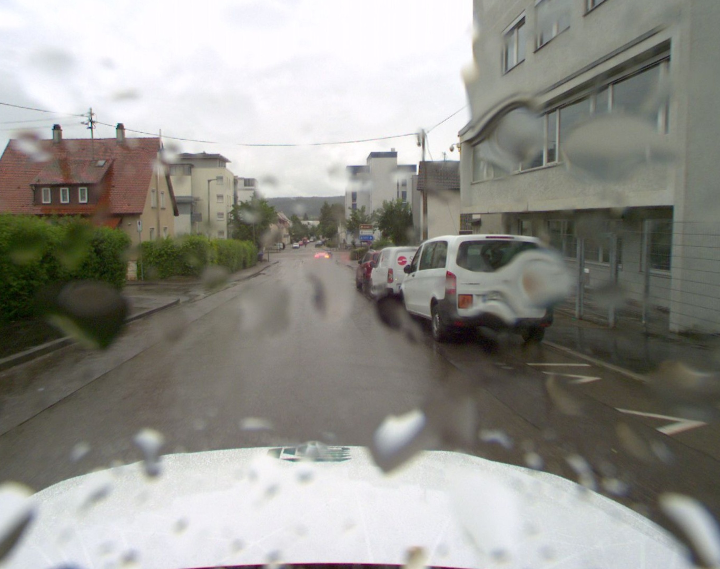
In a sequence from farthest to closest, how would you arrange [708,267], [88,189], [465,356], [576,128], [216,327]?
[88,189]
[576,128]
[708,267]
[216,327]
[465,356]

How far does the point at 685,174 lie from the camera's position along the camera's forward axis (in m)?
11.3

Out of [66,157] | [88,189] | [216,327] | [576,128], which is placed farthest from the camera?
[66,157]

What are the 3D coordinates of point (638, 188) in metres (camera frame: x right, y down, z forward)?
(6.79, -2.40, 13.50)

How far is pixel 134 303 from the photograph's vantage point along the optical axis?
14795 mm

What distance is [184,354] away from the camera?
25.6 ft

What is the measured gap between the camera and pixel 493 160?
75.2ft

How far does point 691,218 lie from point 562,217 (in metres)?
9.70

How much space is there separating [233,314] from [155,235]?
76.6 feet

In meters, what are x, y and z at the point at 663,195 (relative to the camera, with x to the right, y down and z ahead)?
(6.54, -1.96, 12.00)

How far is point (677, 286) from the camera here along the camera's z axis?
1173 centimetres

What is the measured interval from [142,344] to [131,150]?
2822cm

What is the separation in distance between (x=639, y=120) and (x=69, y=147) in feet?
106

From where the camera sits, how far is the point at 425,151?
29.7 metres

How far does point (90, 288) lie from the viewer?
45.7 ft

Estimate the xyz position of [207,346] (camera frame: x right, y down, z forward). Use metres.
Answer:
(-2.63, 1.04, 8.49)

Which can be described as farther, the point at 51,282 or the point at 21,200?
the point at 21,200

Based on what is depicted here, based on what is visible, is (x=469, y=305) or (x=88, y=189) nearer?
(x=469, y=305)

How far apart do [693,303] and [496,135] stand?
13.1 meters

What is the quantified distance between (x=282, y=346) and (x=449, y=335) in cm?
280

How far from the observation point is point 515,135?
75.1ft

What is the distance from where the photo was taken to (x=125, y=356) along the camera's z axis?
25.4ft

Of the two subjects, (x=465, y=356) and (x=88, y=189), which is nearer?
(x=465, y=356)
